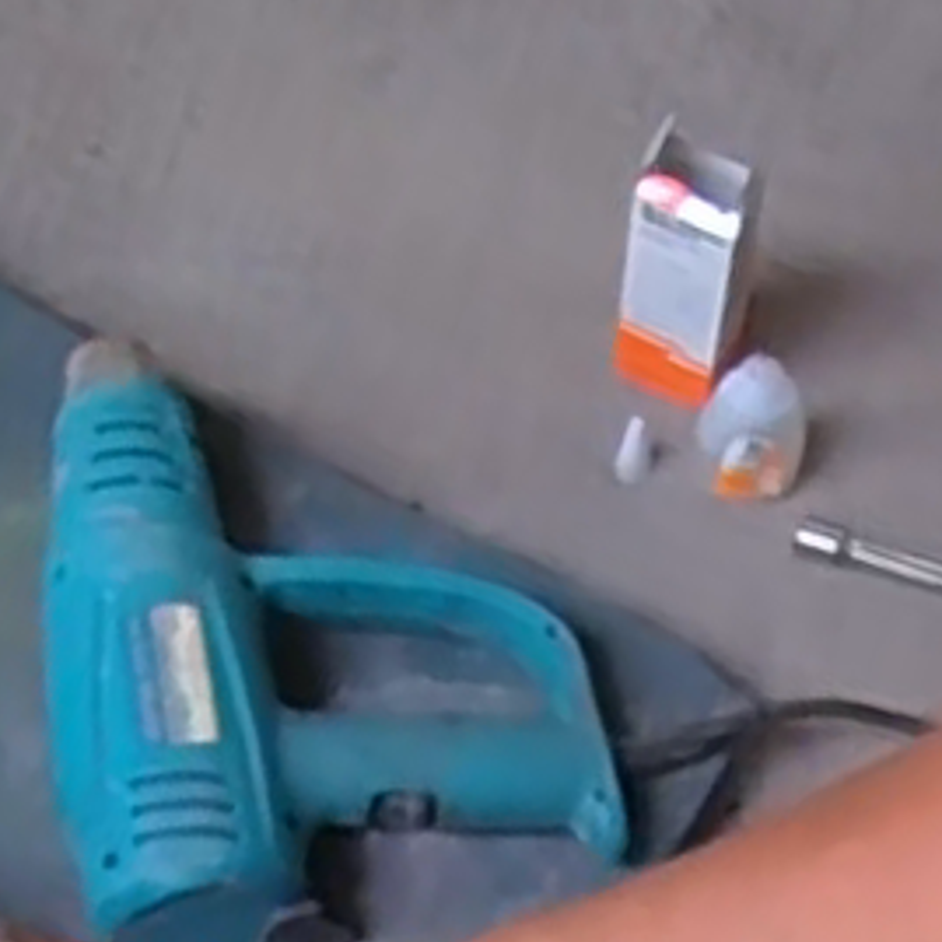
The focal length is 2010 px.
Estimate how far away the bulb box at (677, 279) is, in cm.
84.2
